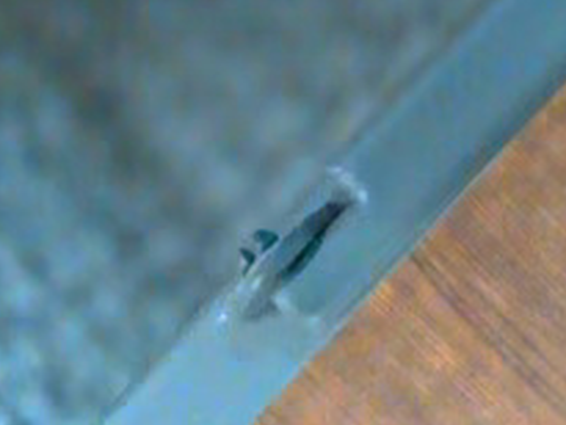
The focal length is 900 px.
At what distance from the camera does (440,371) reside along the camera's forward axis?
402 millimetres

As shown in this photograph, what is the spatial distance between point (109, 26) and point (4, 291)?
12.6 centimetres

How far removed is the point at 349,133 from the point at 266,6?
6.7cm

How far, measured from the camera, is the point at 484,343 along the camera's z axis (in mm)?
398

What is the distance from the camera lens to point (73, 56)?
15.94 inches

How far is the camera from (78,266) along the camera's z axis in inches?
15.89

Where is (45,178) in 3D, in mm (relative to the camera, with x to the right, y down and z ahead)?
(-105, -16, 407)

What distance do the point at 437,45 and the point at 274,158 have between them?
0.085m

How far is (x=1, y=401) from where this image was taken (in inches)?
16.11

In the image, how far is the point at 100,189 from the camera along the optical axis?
1.319 ft

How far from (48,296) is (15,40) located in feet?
0.384

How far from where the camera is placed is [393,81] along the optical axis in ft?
1.252

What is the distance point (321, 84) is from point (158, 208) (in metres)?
0.089

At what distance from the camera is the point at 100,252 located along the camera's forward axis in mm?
402

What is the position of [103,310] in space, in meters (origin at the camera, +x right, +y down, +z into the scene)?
(-0.077, 0.041, 0.401)

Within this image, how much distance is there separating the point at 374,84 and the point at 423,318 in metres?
0.107

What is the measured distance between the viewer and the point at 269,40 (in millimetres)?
389

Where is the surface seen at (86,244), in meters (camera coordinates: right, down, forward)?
(-0.086, 0.013, 0.403)
